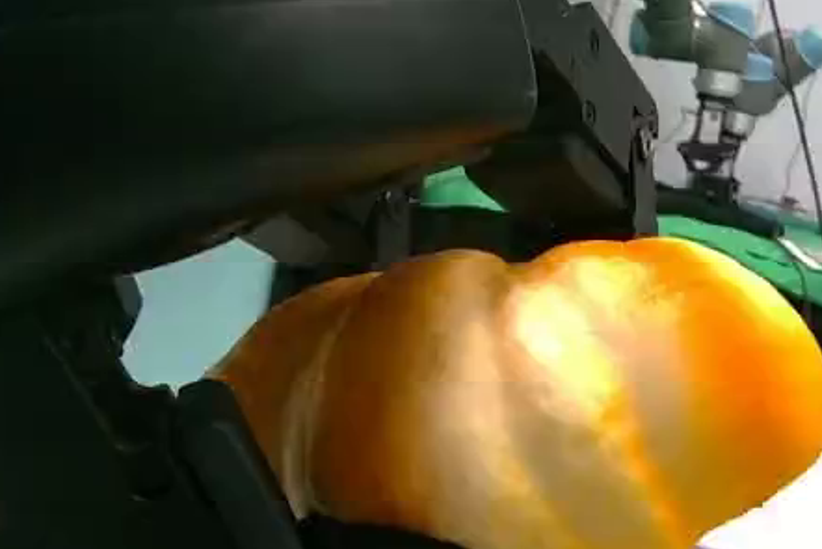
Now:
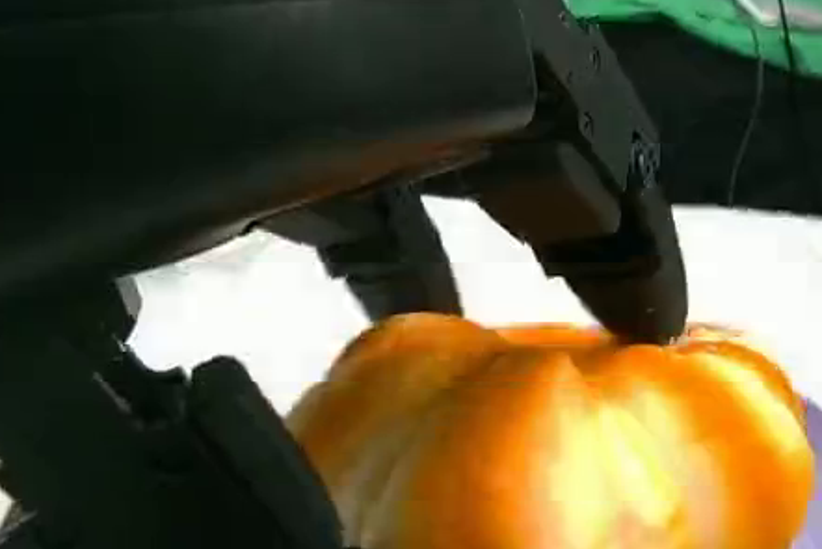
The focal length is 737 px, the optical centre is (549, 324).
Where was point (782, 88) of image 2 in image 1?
out of view
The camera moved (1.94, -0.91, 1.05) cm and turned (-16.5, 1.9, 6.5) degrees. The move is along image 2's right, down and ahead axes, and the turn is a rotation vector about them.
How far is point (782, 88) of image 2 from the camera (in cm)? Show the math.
Match in image 1: out of view, so can't triangulate
Depth by eye: about 77.0 cm
